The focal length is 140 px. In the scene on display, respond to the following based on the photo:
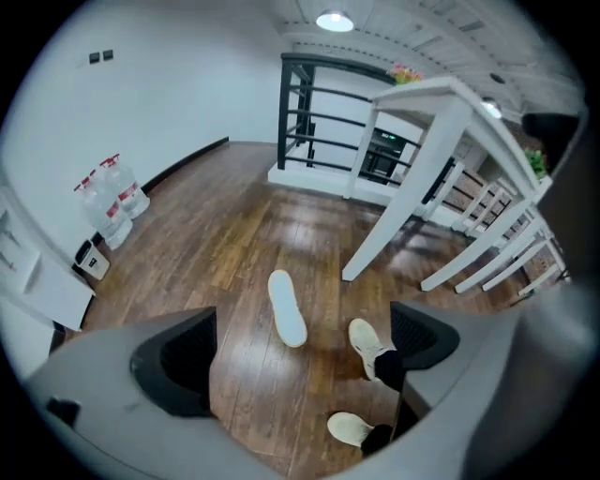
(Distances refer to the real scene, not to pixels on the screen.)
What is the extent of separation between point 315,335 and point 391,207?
0.55m

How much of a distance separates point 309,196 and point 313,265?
2.212 feet

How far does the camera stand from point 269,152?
1928mm

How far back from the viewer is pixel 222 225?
0.86 m

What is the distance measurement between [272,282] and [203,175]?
1455 millimetres

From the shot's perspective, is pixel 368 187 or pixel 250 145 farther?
pixel 250 145

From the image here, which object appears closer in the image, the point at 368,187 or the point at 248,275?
the point at 248,275

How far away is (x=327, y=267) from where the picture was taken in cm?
73.5

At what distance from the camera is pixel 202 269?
0.64 m

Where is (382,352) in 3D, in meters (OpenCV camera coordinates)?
(0.276, 0.392, 0.372)

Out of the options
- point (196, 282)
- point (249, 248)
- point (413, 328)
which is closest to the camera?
point (413, 328)

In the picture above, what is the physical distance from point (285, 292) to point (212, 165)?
179.7cm

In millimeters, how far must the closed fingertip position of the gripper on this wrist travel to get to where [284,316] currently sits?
513

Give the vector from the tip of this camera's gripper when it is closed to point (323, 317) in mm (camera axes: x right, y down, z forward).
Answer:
(87, 283, 454)

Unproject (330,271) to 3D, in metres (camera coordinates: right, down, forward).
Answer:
(0.148, 0.166, 0.720)

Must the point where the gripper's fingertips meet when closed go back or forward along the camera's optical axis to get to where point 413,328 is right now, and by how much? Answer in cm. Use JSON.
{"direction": "back", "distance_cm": 3.9}

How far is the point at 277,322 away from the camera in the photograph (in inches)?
20.80

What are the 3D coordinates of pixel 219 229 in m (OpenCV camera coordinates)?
(-0.526, -0.067, 0.832)

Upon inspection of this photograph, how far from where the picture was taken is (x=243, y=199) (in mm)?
1061

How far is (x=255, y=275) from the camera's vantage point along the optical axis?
669 mm

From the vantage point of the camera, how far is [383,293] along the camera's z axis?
655mm

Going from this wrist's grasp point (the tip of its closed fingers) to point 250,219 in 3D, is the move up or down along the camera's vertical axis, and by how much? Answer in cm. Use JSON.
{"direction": "up", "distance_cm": 18.7}

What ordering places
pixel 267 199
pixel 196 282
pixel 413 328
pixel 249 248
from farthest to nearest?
pixel 267 199 → pixel 249 248 → pixel 196 282 → pixel 413 328

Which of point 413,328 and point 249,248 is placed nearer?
point 413,328

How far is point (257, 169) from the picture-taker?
146.3cm

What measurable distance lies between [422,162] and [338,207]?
86.7cm

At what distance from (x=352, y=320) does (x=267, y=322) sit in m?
0.37
